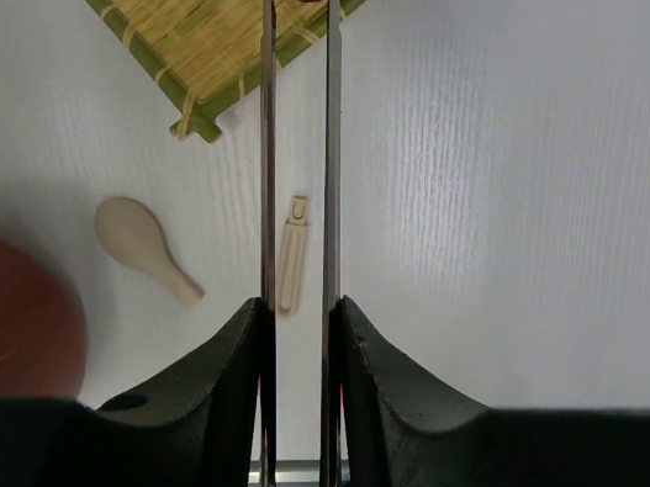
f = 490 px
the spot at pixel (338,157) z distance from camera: 10.0 inches.
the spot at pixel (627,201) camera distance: 10.5 inches.
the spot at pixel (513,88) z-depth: 9.6 inches.
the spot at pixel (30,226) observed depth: 10.5 inches.
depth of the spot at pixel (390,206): 10.4 inches.
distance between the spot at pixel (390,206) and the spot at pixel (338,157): 1.5 inches.
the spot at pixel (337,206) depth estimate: 10.4 inches.
